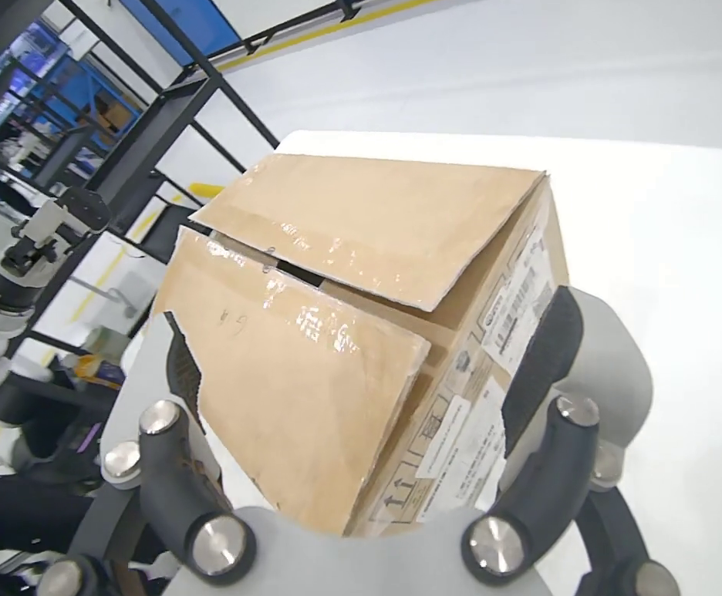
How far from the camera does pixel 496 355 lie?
23.5cm

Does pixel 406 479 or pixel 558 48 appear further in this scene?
pixel 558 48

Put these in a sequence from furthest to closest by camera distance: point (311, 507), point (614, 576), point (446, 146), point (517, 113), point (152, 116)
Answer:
point (517, 113), point (152, 116), point (446, 146), point (311, 507), point (614, 576)

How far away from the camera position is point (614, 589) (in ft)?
0.209

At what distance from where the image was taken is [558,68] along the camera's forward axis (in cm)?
130.6

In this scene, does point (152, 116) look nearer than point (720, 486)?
No

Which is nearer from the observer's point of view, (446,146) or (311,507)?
(311,507)

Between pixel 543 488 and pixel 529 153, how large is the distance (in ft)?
1.432

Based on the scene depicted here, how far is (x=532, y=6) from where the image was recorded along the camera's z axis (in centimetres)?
155.6

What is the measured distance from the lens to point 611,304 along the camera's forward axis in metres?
0.300

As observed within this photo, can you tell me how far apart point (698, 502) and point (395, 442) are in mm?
209

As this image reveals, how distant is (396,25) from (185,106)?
1993mm

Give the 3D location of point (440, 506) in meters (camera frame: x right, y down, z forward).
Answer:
(0.052, 0.138, 0.249)

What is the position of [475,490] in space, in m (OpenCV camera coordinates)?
(0.087, 0.148, 0.286)

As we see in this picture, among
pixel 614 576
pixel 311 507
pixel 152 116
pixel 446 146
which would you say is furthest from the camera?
pixel 152 116

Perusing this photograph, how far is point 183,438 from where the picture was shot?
3.08 inches

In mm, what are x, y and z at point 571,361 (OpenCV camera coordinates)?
(45, 14, 77)

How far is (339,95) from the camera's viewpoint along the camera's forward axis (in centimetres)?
212.3

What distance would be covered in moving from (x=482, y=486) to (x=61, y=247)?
0.511 m

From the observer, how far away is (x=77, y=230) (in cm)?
45.0

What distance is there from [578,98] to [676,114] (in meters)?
0.320

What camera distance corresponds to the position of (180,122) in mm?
787

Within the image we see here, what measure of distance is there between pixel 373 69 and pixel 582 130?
139.1 cm
